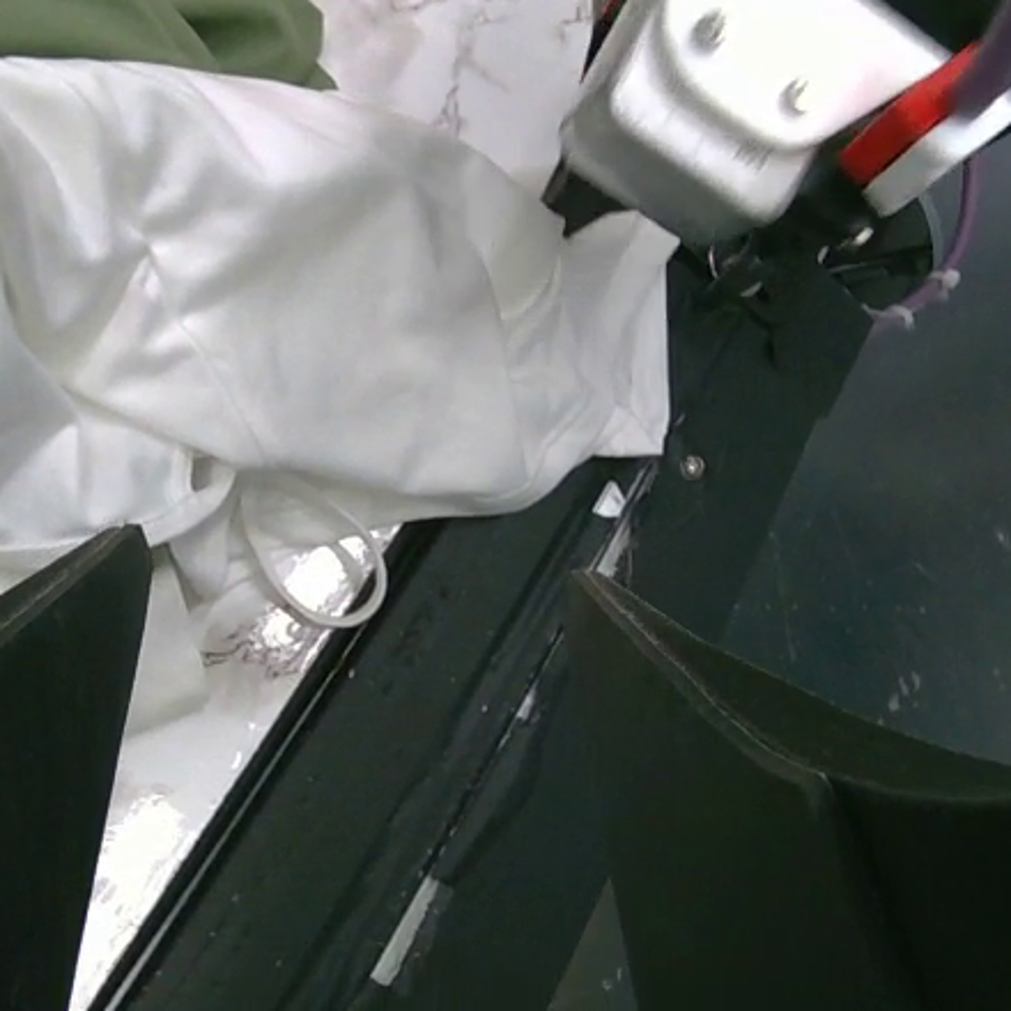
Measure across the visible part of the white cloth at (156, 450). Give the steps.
Real span ~ 17.7 cm
Edges: (139, 64), (169, 714)
Apparent span = sqrt((169 - 139)**2 + (714 - 64)**2) = 651 px
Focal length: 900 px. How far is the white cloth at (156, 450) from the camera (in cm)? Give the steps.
Distance = focal length * real span / apparent span = 900 * 17.7 / 651 = 24.5 cm
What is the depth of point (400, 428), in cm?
28.6
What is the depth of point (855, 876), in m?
0.06
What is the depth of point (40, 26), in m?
0.25
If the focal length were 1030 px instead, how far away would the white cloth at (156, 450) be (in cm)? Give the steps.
Distance = focal length * real span / apparent span = 1030 * 17.7 / 651 = 28.0 cm
